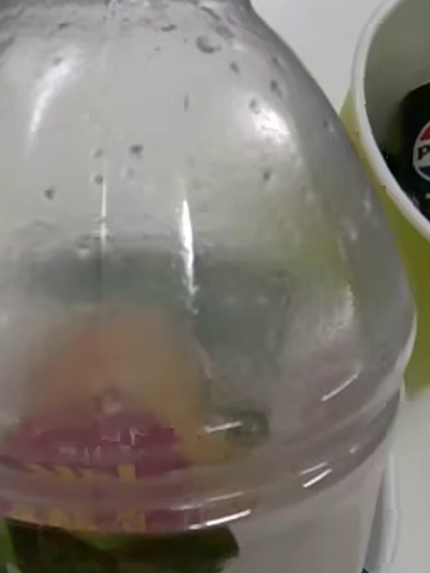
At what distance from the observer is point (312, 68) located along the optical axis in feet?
2.086

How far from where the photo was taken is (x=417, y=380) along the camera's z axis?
1.548 feet

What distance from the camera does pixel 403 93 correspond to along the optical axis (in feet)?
1.489

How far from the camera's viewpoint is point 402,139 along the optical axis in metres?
0.449

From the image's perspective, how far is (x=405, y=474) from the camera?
49.2 centimetres
